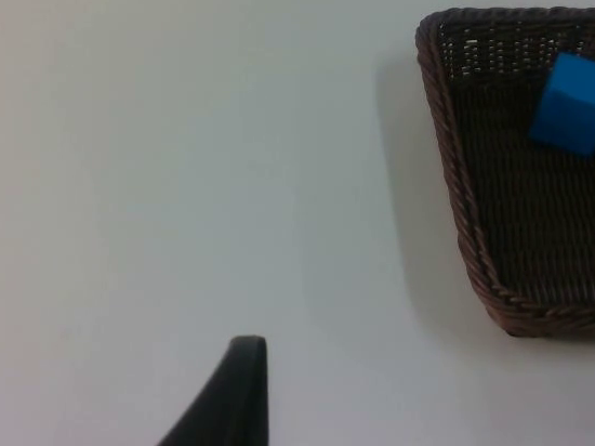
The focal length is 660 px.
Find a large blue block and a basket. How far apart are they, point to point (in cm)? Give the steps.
Large blue block: pixel (577, 105), depth ≈ 48.9 cm
Basket: pixel (445, 144), depth ≈ 45.5 cm
Gap across the image ≈ 10.8 cm
Depth gap = 48.9 - 45.5 = 3.4 cm
Total distance = √(gap across the image² + depth gap²) = √(10.8² + 3.4²) = 11.3 cm
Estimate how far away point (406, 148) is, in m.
0.545
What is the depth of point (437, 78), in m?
0.496
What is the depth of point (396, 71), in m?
0.608
